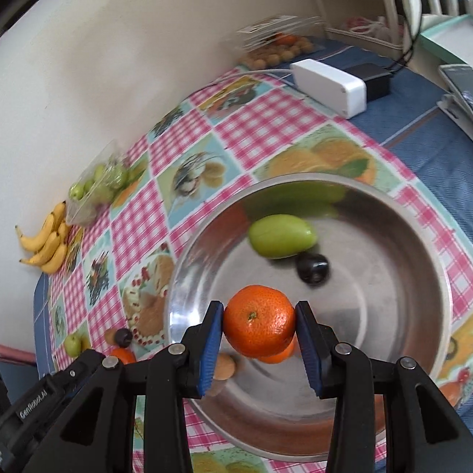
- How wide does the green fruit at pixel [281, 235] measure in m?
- around 0.034 m
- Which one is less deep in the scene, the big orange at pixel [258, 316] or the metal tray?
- the big orange
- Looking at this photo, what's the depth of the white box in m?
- around 0.188 m
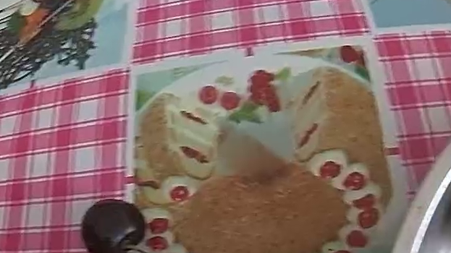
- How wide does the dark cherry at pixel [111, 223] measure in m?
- around 0.026 m
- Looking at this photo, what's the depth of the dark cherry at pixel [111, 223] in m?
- around 0.171 m
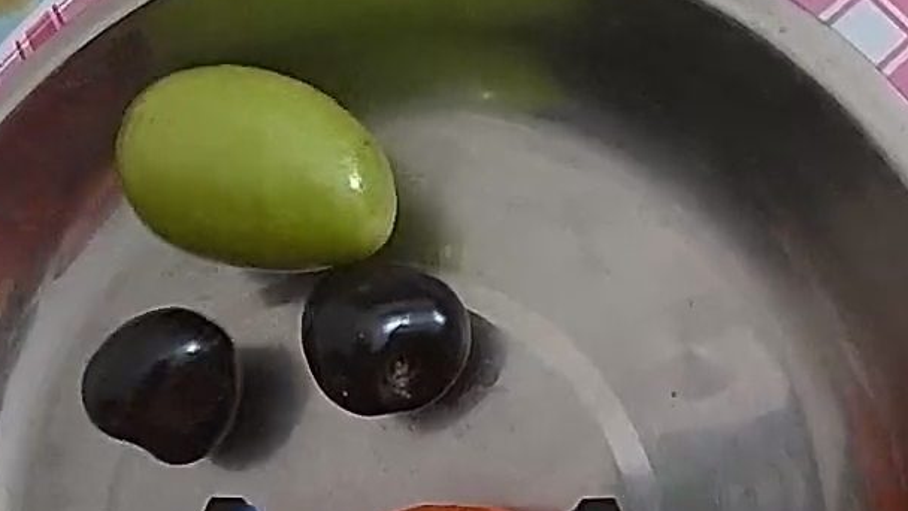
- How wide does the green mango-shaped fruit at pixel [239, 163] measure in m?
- around 0.033 m
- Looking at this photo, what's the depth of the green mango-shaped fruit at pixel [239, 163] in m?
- around 0.150 m
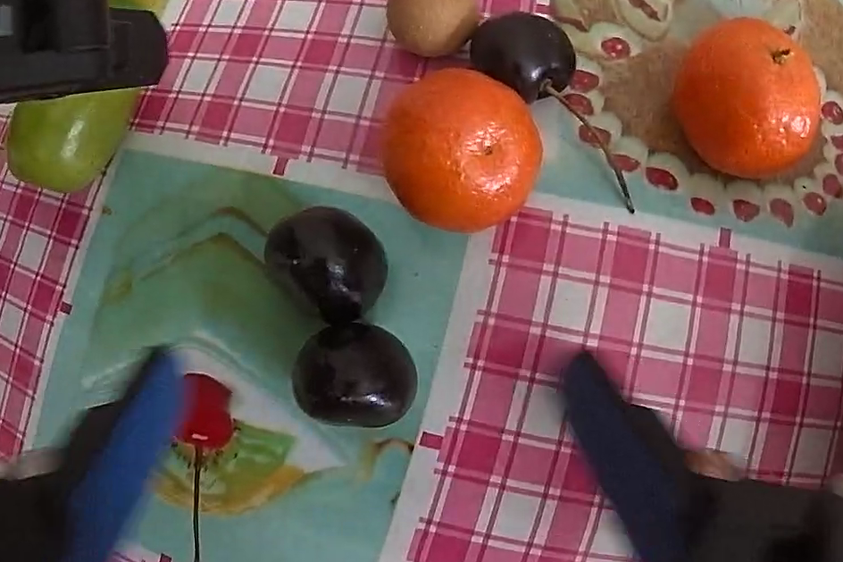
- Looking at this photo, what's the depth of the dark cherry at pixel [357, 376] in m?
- around 0.108 m
